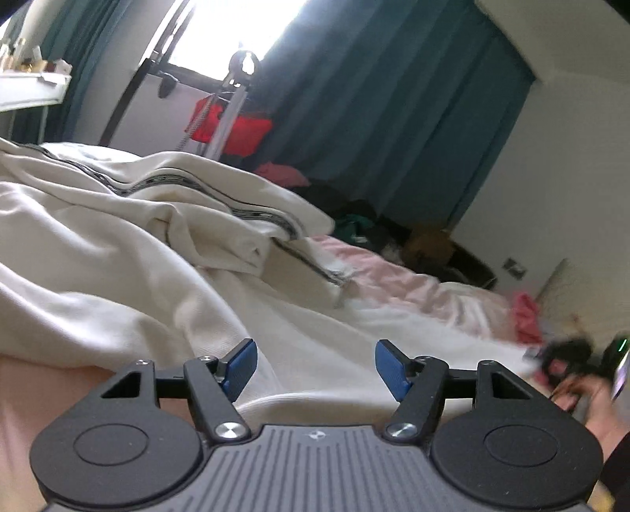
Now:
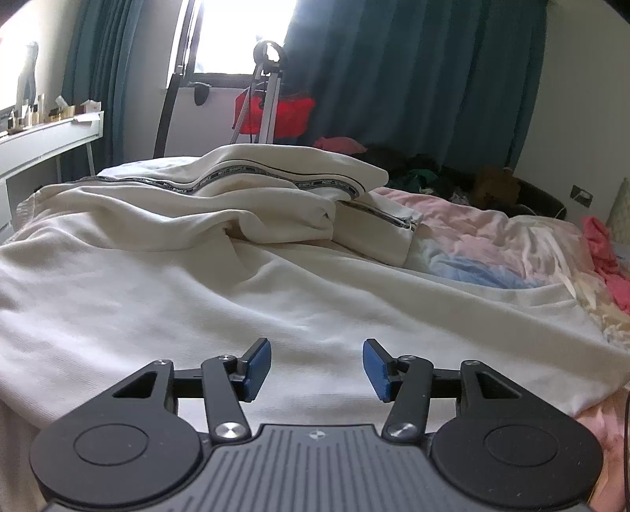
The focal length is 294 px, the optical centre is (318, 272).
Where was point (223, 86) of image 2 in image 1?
[190, 84]
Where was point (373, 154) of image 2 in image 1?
[315, 191]
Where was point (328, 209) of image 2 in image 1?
[260, 245]
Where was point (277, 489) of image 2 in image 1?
on the gripper
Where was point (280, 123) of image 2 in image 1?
[232, 138]
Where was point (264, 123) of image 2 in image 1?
[217, 134]
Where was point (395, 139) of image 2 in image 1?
[341, 180]
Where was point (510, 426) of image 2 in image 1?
on the gripper
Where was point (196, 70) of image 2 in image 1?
[170, 60]
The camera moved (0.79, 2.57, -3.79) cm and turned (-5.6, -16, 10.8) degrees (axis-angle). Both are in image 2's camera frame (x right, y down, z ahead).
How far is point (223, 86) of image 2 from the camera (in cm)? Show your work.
Match in image 1: (190, 84)
Lens distortion: too large to triangulate
Depth by eye ≈ 140.9 cm
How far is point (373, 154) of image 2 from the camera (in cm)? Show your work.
Match in image 1: (315, 191)
Lens distortion: too large to triangulate
Depth by eye ≈ 136.0 cm
